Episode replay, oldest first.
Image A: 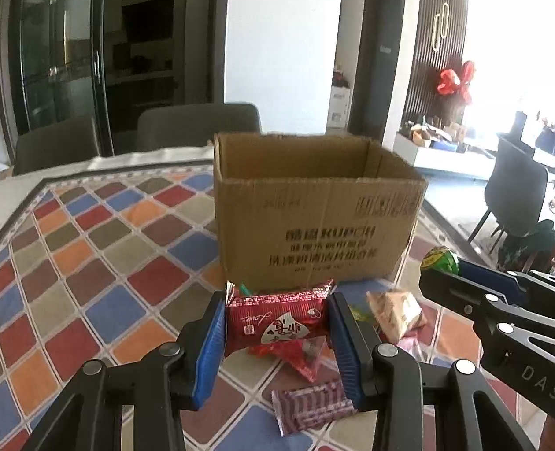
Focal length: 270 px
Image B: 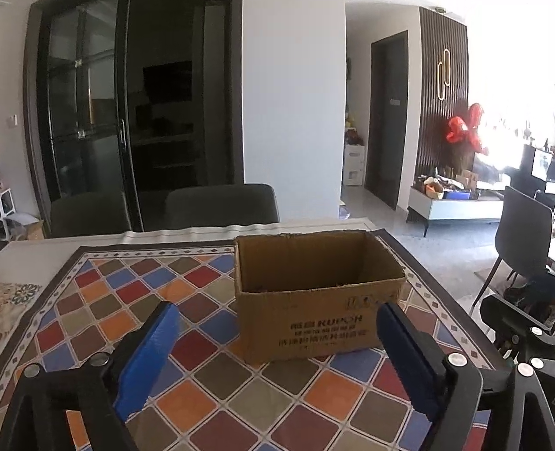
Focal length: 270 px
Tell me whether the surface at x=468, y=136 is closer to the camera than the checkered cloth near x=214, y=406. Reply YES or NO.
NO.

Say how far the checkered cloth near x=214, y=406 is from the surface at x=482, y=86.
346.6 cm.

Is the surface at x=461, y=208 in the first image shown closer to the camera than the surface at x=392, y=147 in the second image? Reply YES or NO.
YES.

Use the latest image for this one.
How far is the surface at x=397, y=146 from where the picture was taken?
286.5 cm.

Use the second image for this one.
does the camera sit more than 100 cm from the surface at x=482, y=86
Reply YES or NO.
YES.

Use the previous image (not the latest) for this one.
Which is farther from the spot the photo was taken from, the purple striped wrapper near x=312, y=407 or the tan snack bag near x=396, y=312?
The tan snack bag.

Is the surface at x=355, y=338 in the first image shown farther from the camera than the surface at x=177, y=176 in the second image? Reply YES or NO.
NO.

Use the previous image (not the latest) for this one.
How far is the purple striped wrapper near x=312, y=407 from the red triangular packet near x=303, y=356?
5.2 cm.

